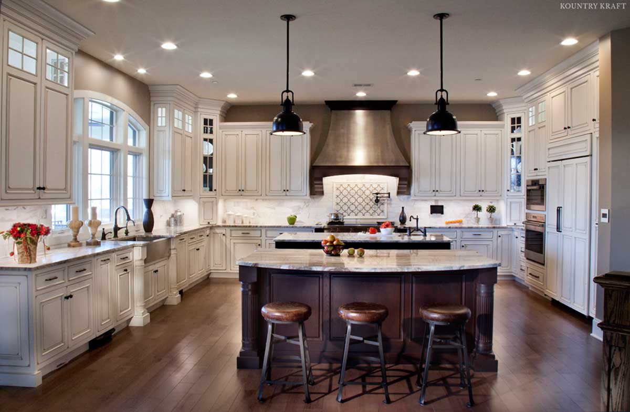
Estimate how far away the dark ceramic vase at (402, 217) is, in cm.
688.7
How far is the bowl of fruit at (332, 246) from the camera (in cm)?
375.4
